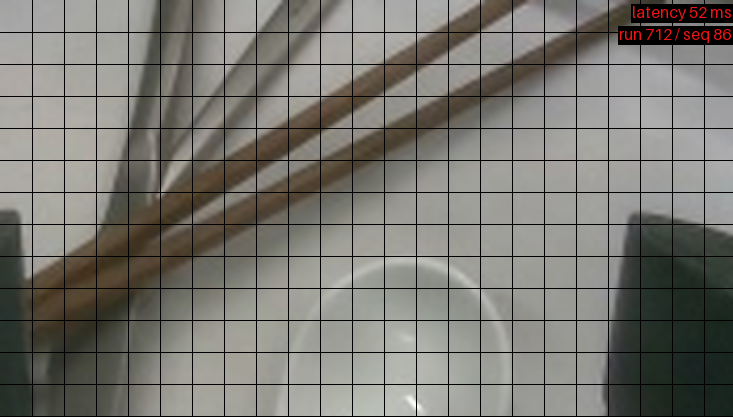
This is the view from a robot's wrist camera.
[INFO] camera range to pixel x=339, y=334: 18.0 cm
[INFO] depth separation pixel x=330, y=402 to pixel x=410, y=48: 5.8 cm
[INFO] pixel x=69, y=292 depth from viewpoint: 18.6 cm
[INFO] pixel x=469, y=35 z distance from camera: 23.9 cm
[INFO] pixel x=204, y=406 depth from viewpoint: 19.0 cm
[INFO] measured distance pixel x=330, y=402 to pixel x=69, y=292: 5.9 cm
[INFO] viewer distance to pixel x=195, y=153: 22.0 cm
